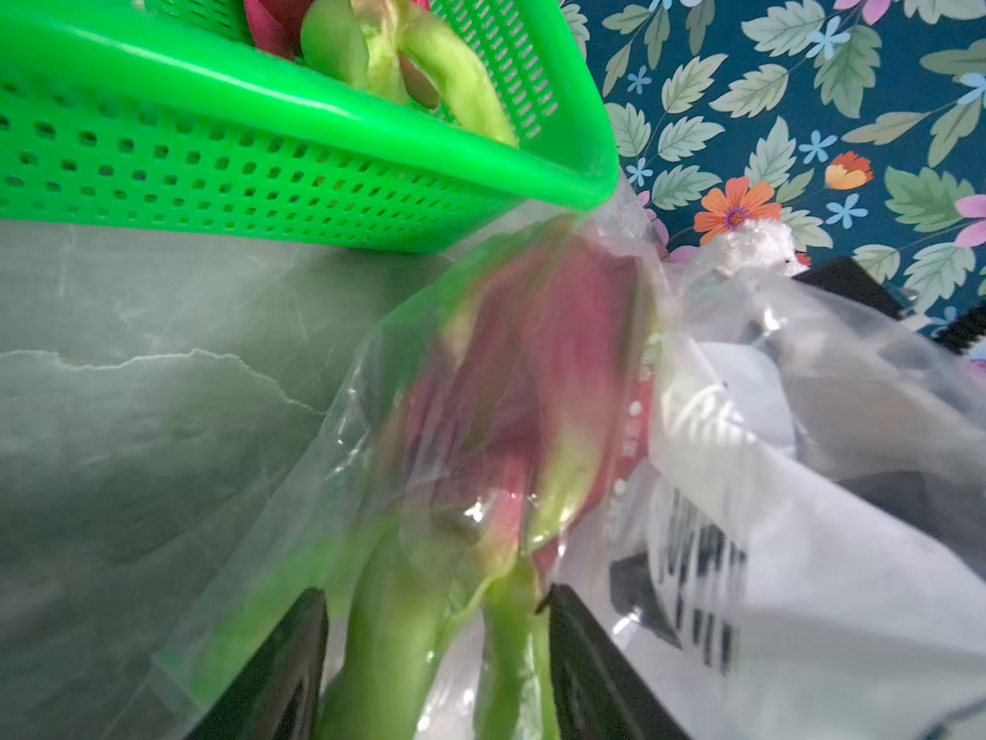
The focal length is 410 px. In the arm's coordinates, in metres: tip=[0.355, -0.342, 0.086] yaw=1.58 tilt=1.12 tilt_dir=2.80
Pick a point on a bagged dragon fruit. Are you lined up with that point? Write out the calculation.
Bagged dragon fruit: at (519, 385)
Going straight down, the gripper lands at: (445, 606)
Gap right in the image ≈ 0.012 m
Gap up in the image ≈ 0.050 m
Image right, in the arm's axes = (cos(yaw), sin(yaw)) = (cos(1.58), sin(1.58)) = (-0.009, 1.000)
Image up, in the arm's axes = (-sin(yaw), cos(yaw)) = (-1.000, -0.009)
Move = gap right × image right + gap up × image up = 0.012 × (-0.009, 1.000) + 0.050 × (-1.000, -0.009) = (-0.050, 0.012) m
Goal = tip + move = (0.355, -0.342) + (-0.050, 0.012) = (0.305, -0.330) m
Length of the move = √((-0.050)² + 0.012²) = 0.051 m
Lined up (within 0.02 m)? 0.051 ≥ 0.02, so no
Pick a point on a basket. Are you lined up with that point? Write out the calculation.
Basket: at (256, 97)
Going straight down, the gripper lands at: (445, 606)
Gap right in the image ≈ -0.067 m
Gap up in the image ≈ 0.090 m
Image right, in the arm's axes = (cos(yaw), sin(yaw)) = (cos(1.58), sin(1.58)) = (-0.009, 1.000)
Image up, in the arm's axes = (-sin(yaw), cos(yaw)) = (-1.000, -0.009)
Move = gap right × image right + gap up × image up = -0.067 × (-0.009, 1.000) + 0.090 × (-1.000, -0.009) = (-0.089, -0.068) m
Goal = tip + move = (0.355, -0.342) + (-0.089, -0.068) = (0.266, -0.410) m
Length of the move = √((-0.089)² + (-0.068)²) = 0.112 m
Lined up (within 0.02 m)? 0.112 ≥ 0.02, so no
